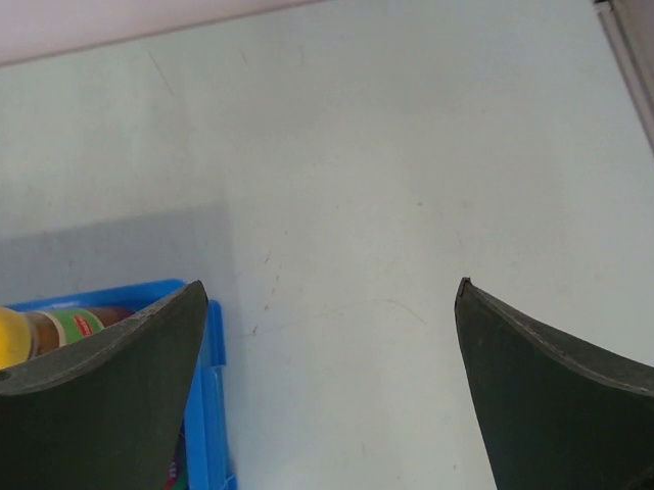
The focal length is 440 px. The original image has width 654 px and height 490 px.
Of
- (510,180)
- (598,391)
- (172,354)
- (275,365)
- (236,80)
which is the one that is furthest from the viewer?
(236,80)

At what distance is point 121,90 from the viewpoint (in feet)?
1.40

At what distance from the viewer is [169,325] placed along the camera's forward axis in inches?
4.57

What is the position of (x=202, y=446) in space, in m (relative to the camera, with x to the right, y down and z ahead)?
(-0.075, 0.123, 0.267)

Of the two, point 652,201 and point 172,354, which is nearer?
point 172,354

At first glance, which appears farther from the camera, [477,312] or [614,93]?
[614,93]

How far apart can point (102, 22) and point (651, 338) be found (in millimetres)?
557

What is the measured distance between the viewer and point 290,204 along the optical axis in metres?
0.39

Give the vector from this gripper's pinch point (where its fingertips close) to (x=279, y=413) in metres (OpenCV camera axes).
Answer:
(-0.038, 0.116, 0.198)

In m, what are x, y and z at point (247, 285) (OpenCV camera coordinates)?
(-0.067, 0.034, 0.373)

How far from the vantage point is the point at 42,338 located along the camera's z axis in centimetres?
19.6

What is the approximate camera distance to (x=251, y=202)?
0.39m

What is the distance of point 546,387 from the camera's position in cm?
8.6

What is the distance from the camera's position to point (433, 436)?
33.6cm

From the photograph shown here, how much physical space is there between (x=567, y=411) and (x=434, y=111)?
35.9 centimetres

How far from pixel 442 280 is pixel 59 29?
0.43m

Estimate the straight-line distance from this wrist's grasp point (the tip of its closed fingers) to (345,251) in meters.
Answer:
0.23

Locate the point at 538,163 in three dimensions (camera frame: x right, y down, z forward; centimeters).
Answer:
(18.5, -7.1, 38.1)

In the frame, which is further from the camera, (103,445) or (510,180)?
(510,180)

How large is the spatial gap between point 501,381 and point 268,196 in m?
0.31

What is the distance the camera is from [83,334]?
0.22m

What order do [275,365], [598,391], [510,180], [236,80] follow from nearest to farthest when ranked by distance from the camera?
[598,391] → [275,365] → [510,180] → [236,80]

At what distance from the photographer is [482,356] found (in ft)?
0.39

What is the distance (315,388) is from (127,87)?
333mm

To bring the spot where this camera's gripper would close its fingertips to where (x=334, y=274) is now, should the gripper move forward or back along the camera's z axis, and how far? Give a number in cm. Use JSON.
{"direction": "forward", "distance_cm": 22.1}

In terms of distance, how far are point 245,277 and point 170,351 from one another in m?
0.26

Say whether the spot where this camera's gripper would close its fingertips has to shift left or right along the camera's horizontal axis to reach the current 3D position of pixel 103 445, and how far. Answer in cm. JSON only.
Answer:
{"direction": "left", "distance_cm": 4.3}
